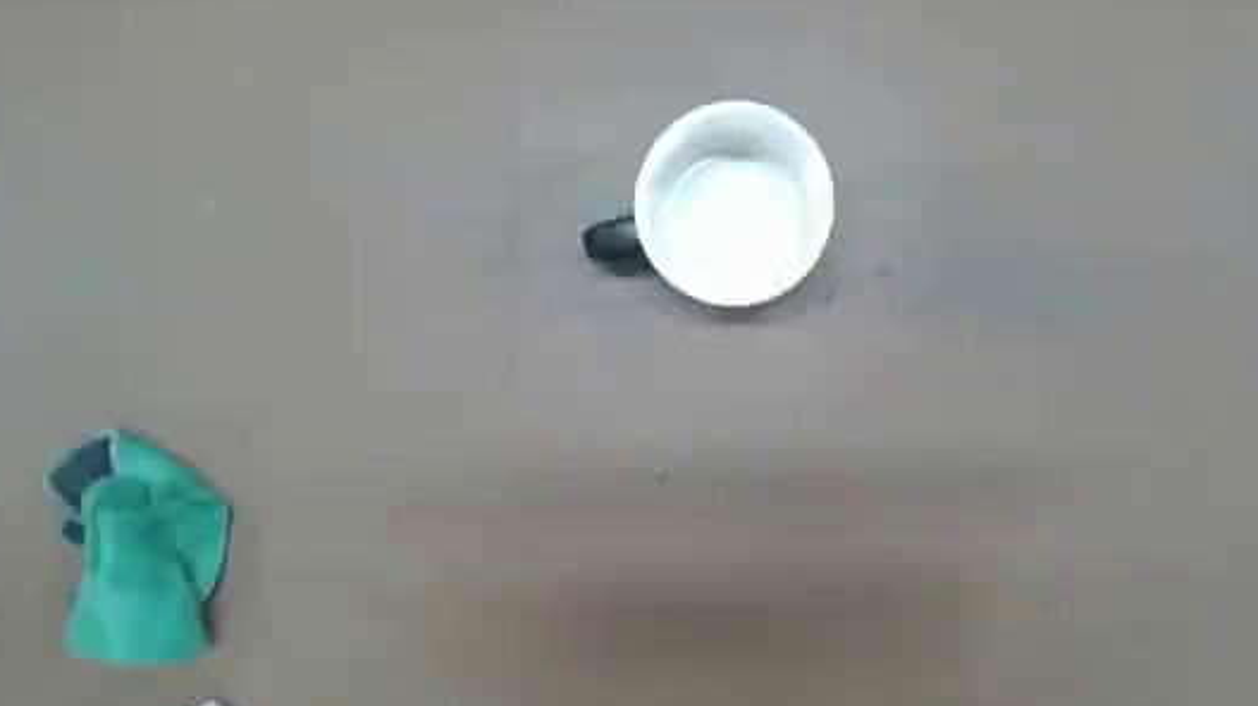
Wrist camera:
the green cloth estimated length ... 12.6 centimetres.
